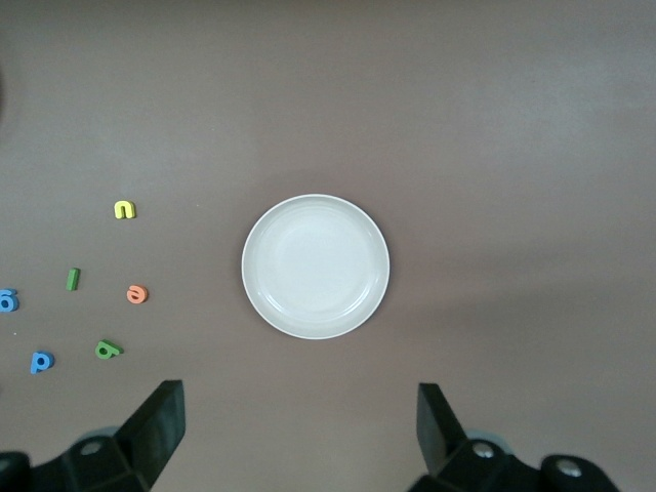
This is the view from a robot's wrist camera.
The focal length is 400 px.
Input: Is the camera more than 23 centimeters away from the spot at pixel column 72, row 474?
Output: no
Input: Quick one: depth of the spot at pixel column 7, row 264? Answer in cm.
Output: about 55.3 centimeters
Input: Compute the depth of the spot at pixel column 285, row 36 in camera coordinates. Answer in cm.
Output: about 51.3 centimeters
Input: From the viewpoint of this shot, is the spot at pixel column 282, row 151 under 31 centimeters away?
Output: no
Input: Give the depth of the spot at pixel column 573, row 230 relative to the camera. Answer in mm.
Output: about 550 millimeters
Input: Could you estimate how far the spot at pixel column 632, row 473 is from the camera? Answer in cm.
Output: about 60.0 centimeters
